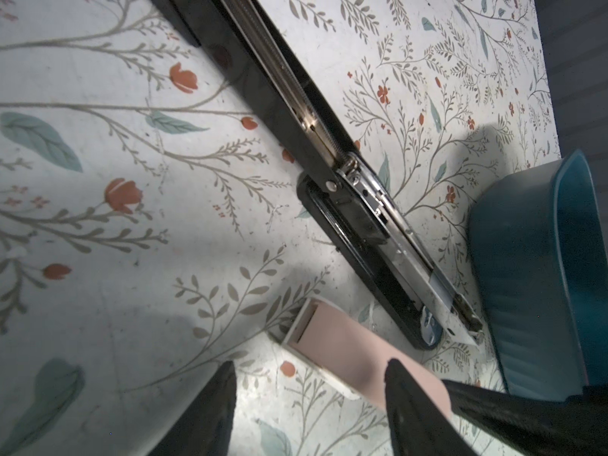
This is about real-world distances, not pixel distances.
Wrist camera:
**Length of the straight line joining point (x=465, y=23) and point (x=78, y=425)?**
41.1 cm.

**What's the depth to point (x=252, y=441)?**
11.7 cm.

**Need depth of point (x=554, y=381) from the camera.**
20.8 cm.

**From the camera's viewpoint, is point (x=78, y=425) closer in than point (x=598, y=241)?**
Yep.

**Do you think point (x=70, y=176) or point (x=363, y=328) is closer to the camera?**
Point (x=70, y=176).

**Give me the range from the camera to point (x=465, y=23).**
27.2 cm.

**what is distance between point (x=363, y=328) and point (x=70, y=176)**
12.3 cm.

